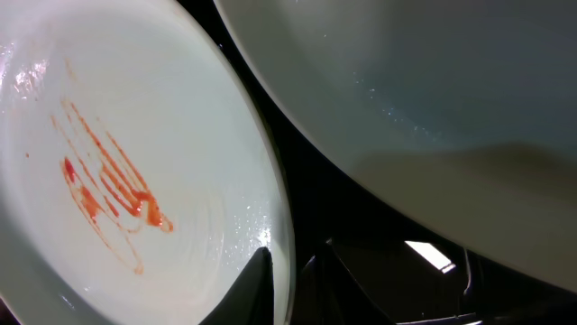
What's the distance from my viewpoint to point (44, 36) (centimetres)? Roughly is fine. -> ~12cm.
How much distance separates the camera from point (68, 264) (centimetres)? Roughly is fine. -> ~16cm.
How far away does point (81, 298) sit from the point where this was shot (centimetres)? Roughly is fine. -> ~16cm.
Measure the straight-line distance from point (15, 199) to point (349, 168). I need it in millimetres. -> ~186mm.
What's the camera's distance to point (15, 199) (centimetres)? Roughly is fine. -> ~16cm.
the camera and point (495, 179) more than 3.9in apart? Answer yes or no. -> No.
